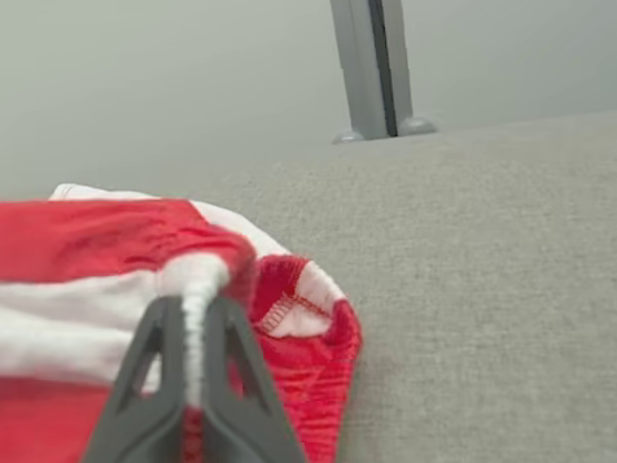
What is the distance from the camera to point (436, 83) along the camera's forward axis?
0.694 meters

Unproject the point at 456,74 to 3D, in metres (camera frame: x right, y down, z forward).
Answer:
(0.144, -0.156, 0.685)

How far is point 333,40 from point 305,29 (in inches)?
1.23

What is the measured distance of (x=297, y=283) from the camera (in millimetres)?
226

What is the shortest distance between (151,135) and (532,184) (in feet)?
1.737

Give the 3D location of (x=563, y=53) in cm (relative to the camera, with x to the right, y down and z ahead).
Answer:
(23.4, -16.6, 65.8)

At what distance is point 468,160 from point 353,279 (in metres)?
0.128

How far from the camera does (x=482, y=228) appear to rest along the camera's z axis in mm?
294

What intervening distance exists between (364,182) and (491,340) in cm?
14.8

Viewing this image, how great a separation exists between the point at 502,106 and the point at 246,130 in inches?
10.48

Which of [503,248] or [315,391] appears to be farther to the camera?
[503,248]

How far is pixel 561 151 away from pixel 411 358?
6.91 inches

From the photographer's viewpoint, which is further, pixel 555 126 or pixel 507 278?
pixel 555 126

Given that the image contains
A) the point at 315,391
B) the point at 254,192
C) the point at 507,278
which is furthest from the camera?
the point at 254,192

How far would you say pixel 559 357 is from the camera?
8.68 inches

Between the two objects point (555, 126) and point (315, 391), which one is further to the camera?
point (555, 126)

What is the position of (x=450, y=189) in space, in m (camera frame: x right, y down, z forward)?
(0.068, -0.020, 0.335)

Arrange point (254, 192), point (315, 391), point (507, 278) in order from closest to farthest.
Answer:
point (315, 391), point (507, 278), point (254, 192)

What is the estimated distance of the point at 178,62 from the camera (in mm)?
707

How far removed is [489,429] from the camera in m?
0.199

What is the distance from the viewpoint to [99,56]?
0.715 metres

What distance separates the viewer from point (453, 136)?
0.410 m

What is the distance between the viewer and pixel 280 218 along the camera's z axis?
1.108 ft
